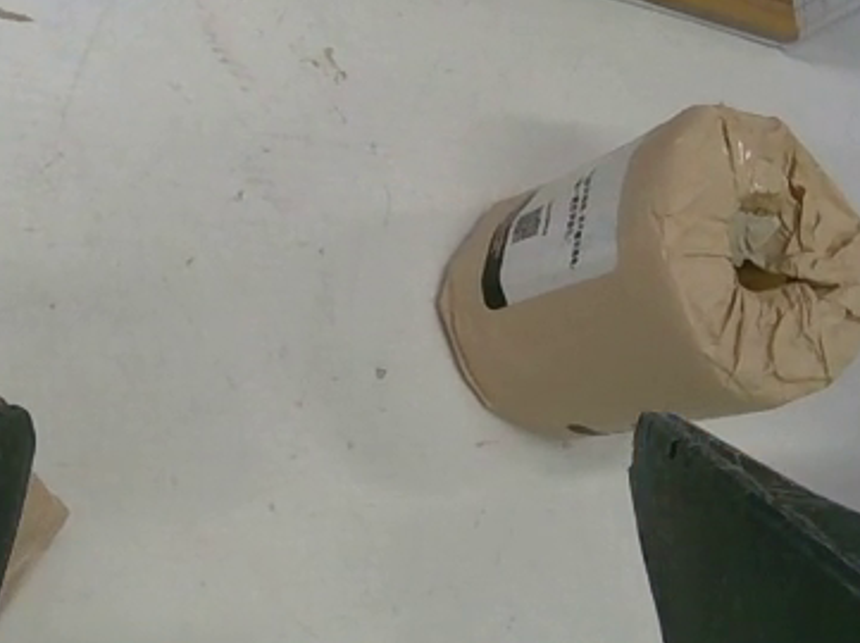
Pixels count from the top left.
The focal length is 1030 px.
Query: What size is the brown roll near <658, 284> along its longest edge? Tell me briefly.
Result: 154mm.
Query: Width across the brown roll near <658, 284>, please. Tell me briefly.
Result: 98mm or so.
